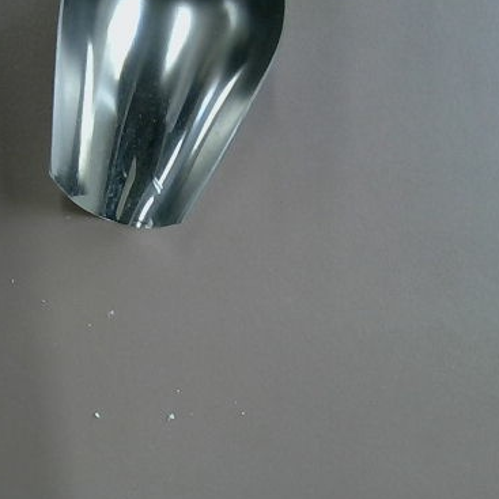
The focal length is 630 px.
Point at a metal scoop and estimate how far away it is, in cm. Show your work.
Position in the image: (161, 86)
Edges: (51, 88), (255, 97)
Span in the image = sqrt((255 - 51)^2 + (97 - 88)^2) = 204 px
Real span ≈ 9.2 cm
Depth = focal length * real span / span in the image = 630 * 9.2 / 204 = 28.4 cm
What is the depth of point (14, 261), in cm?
32.2
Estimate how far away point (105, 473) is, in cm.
33.7
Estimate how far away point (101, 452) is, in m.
0.336
